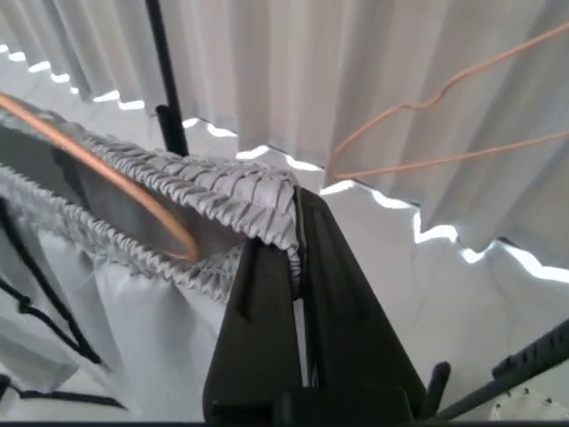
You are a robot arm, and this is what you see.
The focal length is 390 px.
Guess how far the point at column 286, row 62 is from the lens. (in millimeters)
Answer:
1294 millimeters.
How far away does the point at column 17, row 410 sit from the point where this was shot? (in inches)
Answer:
40.5 inches.
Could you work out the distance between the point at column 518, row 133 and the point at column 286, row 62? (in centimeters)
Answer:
72.3 centimeters.
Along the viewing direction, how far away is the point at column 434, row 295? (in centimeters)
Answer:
129.5 centimeters.
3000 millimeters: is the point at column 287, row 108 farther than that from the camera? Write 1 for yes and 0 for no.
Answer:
0
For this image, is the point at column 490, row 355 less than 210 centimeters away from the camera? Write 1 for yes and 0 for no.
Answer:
1
